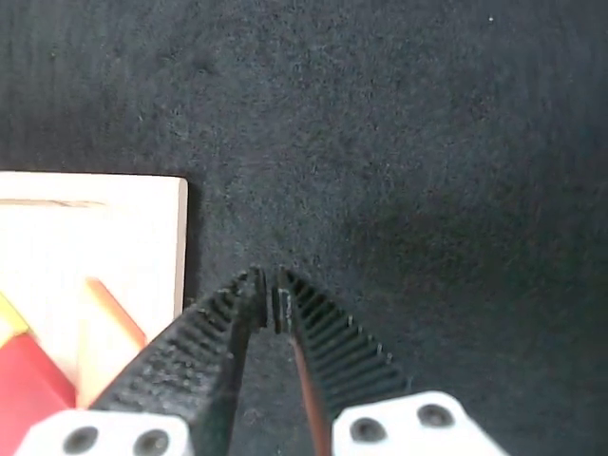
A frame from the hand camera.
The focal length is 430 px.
What's the camera depth reading for the spot at pixel (234,252)? (in inches)
6.3 inches.

Is the separation between the spot at pixel (484,239) and the camera under 9 inches? True or false?
True.

distance from camera to the spot at pixel (17,268)? (in inches)
6.6 inches.

i need the depth for the spot at pixel (156,179)
(in inches)
6.2 inches.

does the camera sit more than 10 inches from the spot at pixel (447,358)
True or false?
False.

